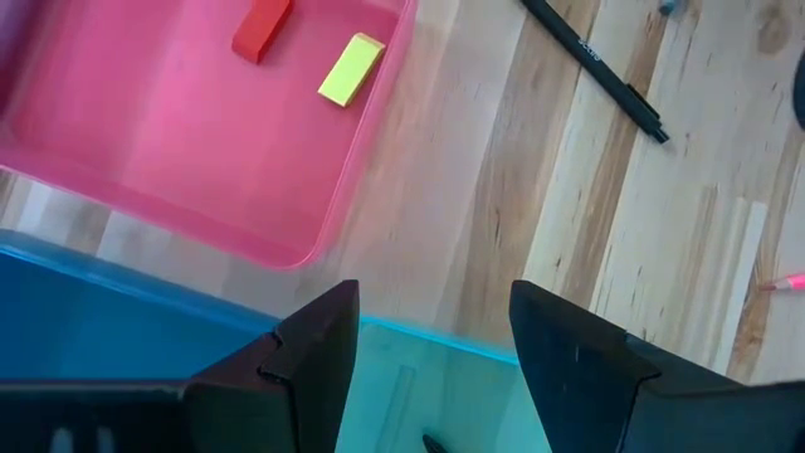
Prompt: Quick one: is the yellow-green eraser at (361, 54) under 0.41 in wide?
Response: No

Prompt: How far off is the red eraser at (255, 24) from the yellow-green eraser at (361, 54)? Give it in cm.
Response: roughly 7.3 cm

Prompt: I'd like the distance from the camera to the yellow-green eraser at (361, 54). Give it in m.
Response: It's about 0.260 m away.

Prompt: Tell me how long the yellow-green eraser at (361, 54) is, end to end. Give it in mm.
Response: Looks like 47 mm.

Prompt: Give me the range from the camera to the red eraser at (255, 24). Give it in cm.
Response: Approximately 26.4 cm.

